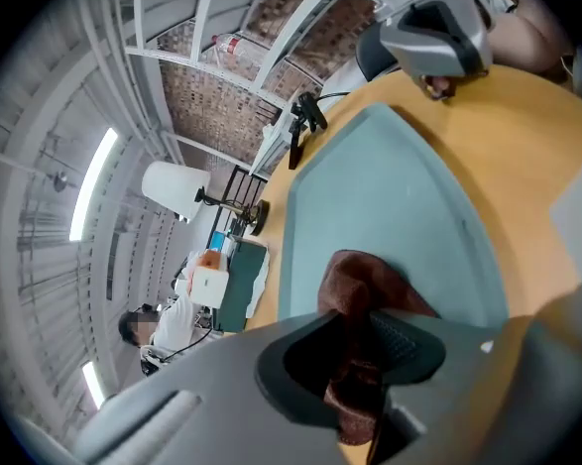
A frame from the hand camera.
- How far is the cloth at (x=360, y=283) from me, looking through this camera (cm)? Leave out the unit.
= 10.4
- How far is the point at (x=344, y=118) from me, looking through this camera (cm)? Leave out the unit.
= 25.6
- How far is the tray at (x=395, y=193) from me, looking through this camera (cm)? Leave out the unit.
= 12.8
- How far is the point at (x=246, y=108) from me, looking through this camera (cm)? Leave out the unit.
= 151.7
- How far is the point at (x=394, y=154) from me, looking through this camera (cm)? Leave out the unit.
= 13.9
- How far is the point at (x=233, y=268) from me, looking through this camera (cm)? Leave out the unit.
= 33.2
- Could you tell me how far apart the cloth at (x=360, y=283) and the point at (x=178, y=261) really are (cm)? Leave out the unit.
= 499.9
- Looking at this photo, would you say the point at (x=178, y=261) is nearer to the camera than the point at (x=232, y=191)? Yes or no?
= no
